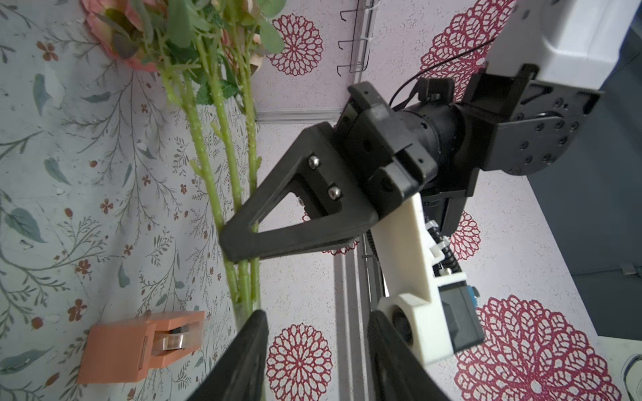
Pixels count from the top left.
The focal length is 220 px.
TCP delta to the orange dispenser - 0.177 meters to the left, 0.124 meters down, 0.066 meters forward.
